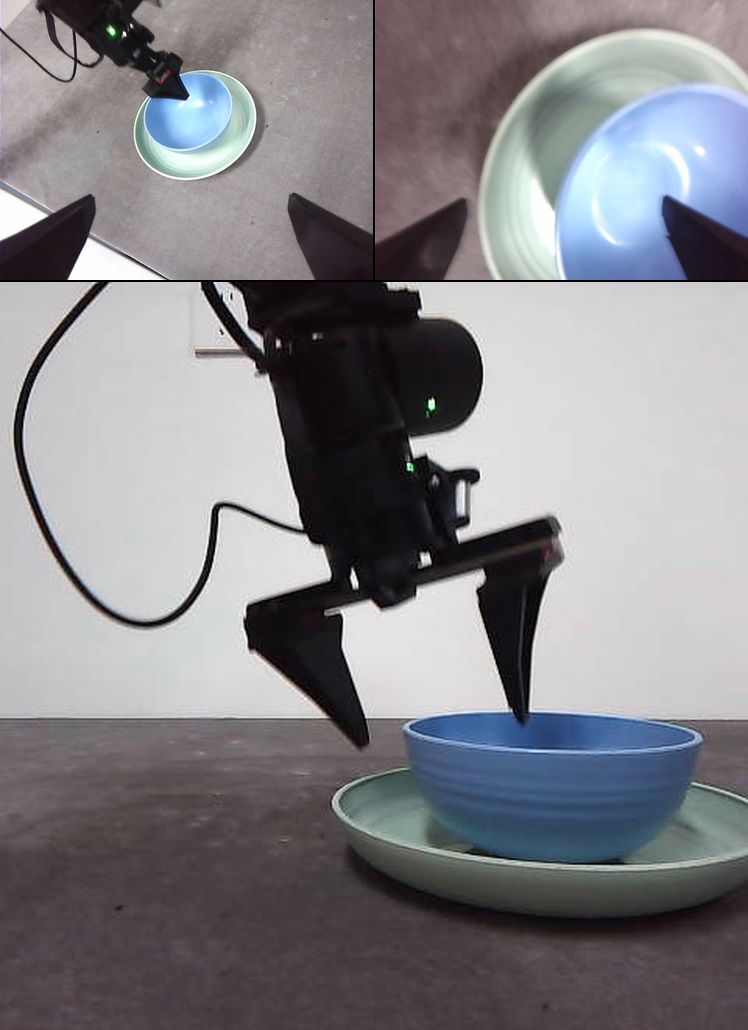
1. Estimate the distance from the fingertips to the bowl @ (649, 175). Tell me briefly.
Straight-line range from the fingertips to the bowl @ (649, 175): 8.4 cm.
2. Estimate the distance from the fingertips to the plate @ (526, 146). Tell me briefly.
Straight-line range from the fingertips to the plate @ (526, 146): 5.0 cm.
